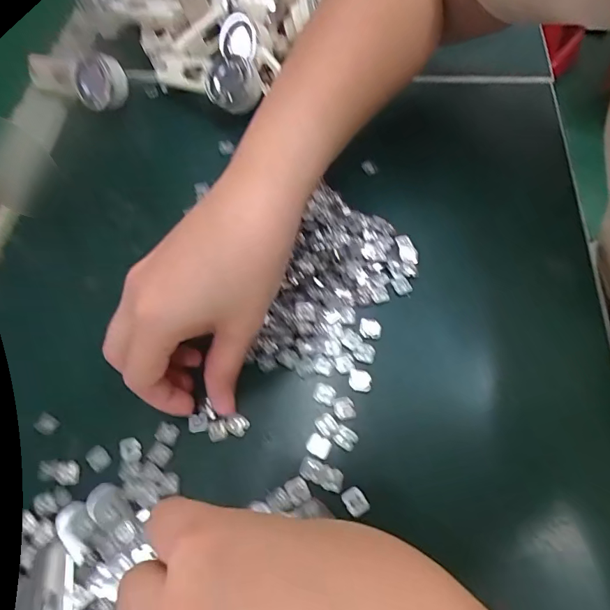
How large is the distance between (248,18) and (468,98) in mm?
184

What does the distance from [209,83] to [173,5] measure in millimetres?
104

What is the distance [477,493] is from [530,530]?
3.8 cm

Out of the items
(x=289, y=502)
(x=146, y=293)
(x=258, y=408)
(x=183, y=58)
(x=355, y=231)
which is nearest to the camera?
(x=146, y=293)

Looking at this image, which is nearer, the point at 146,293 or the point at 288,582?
the point at 288,582

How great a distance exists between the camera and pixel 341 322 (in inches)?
10.69

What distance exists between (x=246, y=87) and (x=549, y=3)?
0.202 metres

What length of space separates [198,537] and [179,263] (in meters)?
0.116

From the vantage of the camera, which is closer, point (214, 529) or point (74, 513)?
point (214, 529)

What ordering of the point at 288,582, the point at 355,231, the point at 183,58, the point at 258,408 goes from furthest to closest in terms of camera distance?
the point at 183,58
the point at 355,231
the point at 258,408
the point at 288,582

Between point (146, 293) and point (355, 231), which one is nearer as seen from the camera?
point (146, 293)

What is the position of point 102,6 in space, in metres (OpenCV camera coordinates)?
(-0.171, -0.251, 0.376)

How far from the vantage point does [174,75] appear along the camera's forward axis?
1.188 ft

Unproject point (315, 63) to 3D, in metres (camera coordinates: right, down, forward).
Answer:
(0.005, -0.124, 0.230)

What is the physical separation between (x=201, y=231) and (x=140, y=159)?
20.9 centimetres

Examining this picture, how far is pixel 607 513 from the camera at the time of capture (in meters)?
0.291

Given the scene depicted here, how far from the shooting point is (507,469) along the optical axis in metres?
0.322

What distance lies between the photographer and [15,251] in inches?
12.69

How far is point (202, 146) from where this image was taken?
0.356 m

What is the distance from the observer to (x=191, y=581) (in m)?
0.114

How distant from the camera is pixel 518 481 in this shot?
0.318m

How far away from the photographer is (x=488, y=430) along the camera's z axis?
1.087 ft

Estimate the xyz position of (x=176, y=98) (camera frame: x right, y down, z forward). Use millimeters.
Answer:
(-105, -170, 366)
